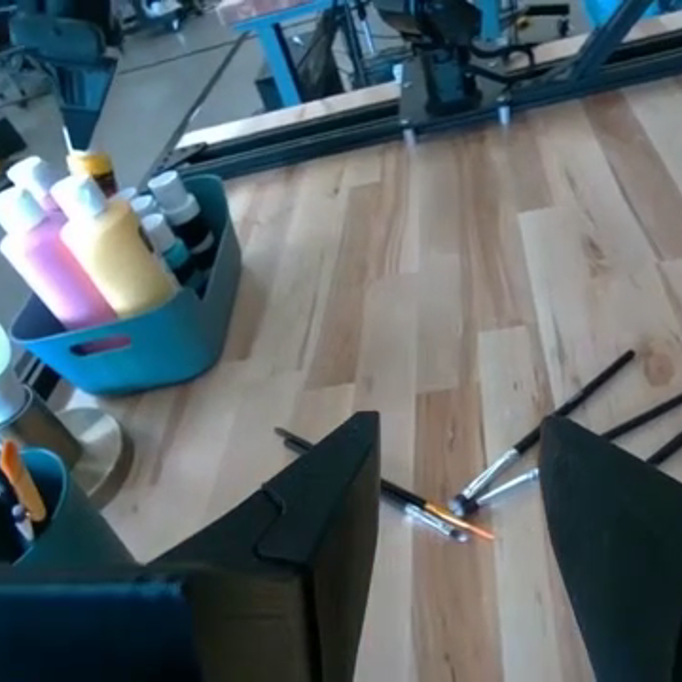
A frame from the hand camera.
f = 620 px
Ignore everything else; how wide is the yellow paint bottle at <103, 237> (centimeters)? Reply in plain English. Answer: Roughly 4.8 cm.
What's the end-to-end length of the yellow paint bottle at <103, 237> (centimeters)? Reply in plain English. Answer: Best guess, 10.1 cm.
How far is the blue bin at <148, 351> from where the picture was taken (centimeters)? Reply in plain English. Answer: Approximately 44.8 cm.
